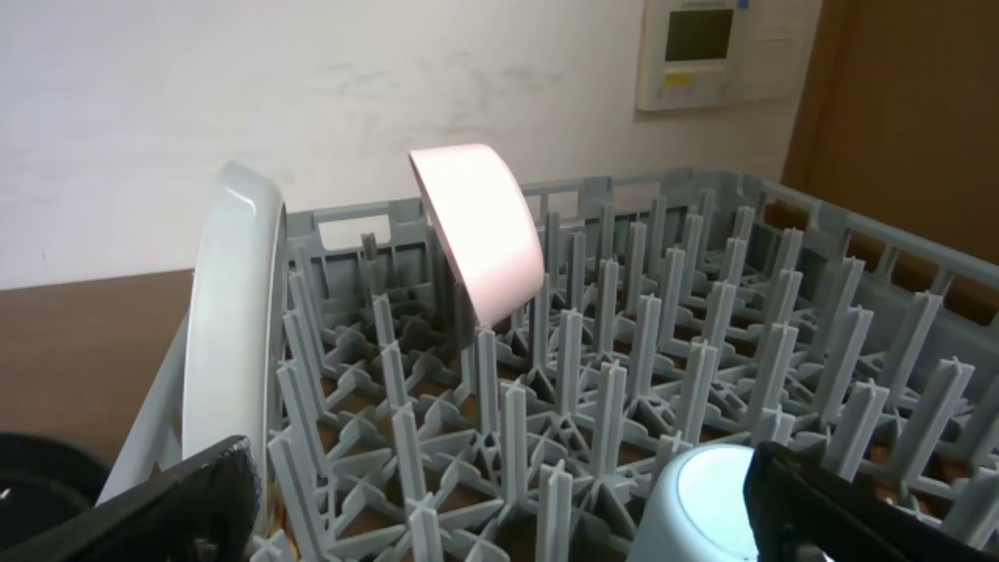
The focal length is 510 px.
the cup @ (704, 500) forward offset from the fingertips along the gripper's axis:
5.4 centimetres
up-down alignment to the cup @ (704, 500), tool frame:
6.9 centimetres down
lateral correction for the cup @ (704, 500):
7.1 centimetres right
